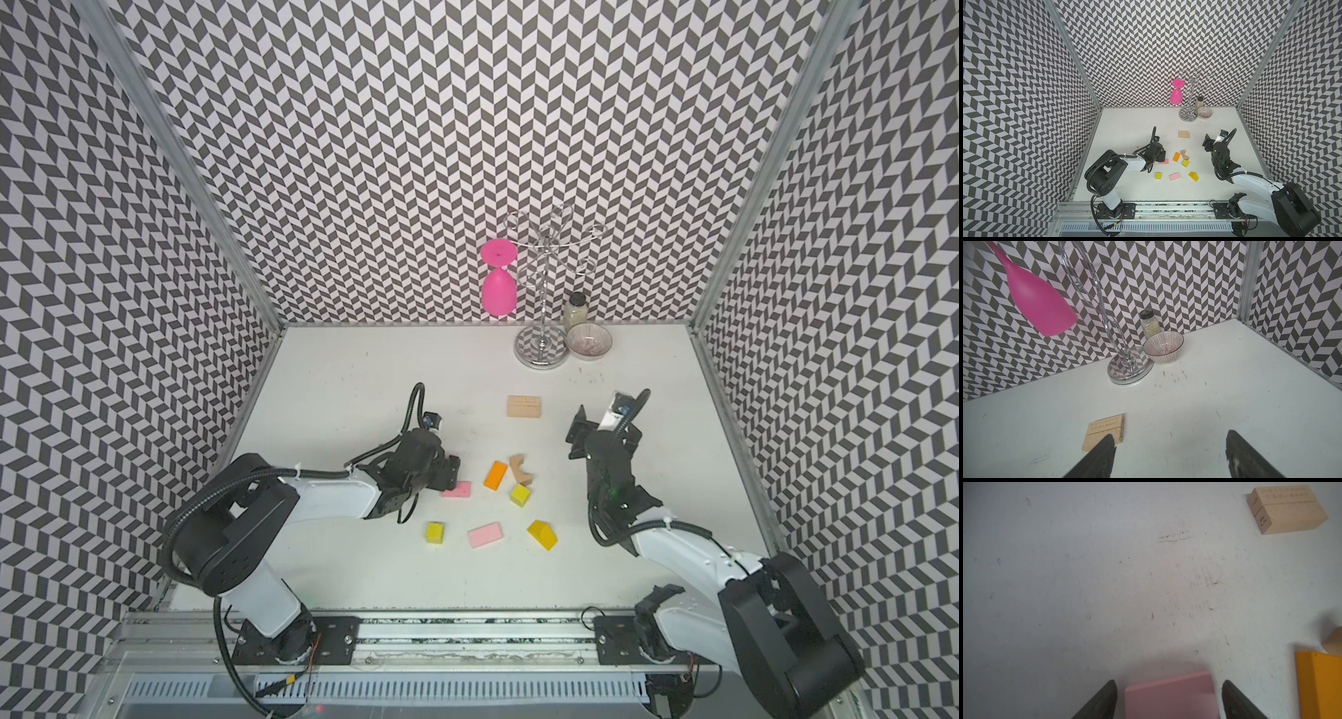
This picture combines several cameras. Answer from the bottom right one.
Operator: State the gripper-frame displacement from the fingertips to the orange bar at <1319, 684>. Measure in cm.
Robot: Right 11.3 centimetres / up 0.0 centimetres / forward 0.1 centimetres.
